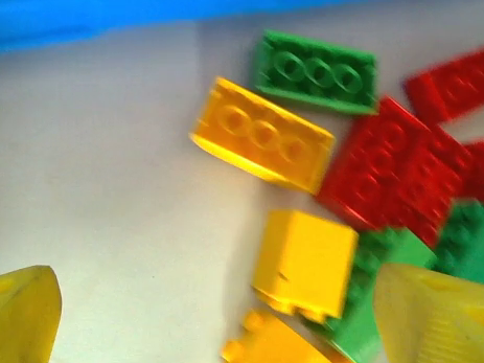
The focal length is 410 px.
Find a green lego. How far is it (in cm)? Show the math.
Pixel: (298, 70)
Opposite edges: (256, 60), (376, 87)
Size in the image = sqrt((376 - 256)^2 + (87 - 60)^2) = 123 px
Physical size ≈ 6.5 cm
Distance from the camera = focal length * physical size / size in the image = 410 * 6.5 / 123 = 21.7 cm
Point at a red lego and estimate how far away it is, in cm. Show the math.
Pixel: (467, 82)
Opposite edges: (454, 59), (476, 108)
Size in the image = sqrt((476 - 454)^2 + (108 - 59)^2) = 54 px
Physical size ≈ 3.0 cm
Distance from the camera = focal length * physical size / size in the image = 410 * 3.0 / 54 = 22.8 cm
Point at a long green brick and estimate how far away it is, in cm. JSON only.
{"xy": [479, 233], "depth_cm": 20.2}
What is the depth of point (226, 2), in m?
0.181
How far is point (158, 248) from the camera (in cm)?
19.5
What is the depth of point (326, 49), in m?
0.212
